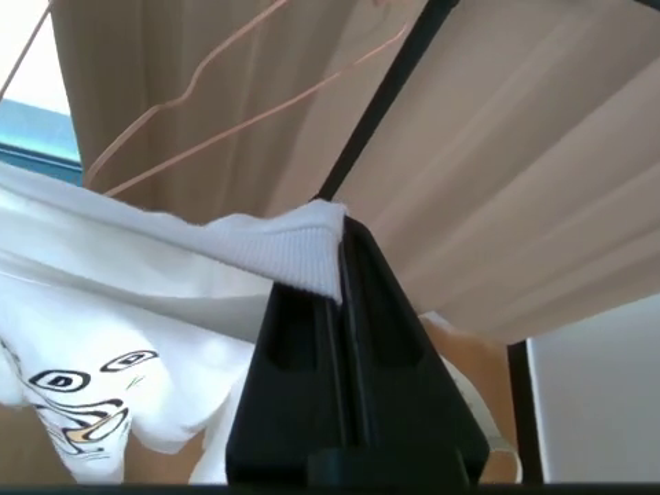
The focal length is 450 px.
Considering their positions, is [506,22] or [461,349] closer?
[506,22]

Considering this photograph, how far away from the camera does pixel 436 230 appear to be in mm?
1044

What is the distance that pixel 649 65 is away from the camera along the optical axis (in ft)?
2.05

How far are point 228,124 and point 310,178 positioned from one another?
0.650 feet

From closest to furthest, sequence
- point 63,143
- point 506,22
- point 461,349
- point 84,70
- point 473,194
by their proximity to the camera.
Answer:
1. point 506,22
2. point 84,70
3. point 473,194
4. point 63,143
5. point 461,349

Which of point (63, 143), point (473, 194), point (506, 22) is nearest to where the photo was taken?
point (506, 22)

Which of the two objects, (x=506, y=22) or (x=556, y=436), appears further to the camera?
(x=556, y=436)

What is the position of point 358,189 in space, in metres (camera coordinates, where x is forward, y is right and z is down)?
(0.945, 0.057, -0.123)

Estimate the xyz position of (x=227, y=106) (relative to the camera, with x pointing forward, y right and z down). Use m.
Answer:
(0.762, -0.178, -0.245)

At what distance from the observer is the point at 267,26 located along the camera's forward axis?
624 mm

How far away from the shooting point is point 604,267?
1.14 meters

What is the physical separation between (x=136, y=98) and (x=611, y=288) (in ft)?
4.04

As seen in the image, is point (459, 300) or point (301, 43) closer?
point (301, 43)

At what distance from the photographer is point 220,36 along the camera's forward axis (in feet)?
2.07

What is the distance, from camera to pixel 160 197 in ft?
3.33

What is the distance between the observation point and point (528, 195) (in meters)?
0.89

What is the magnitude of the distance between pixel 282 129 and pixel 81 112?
1.223ft

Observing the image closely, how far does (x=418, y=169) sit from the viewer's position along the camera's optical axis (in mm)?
857

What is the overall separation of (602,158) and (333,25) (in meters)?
0.51

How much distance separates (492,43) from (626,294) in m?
0.93

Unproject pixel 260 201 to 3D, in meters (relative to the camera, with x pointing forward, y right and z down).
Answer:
(1.008, -0.159, -0.105)

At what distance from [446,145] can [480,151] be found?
6.7cm

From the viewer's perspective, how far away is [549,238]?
1.03 meters
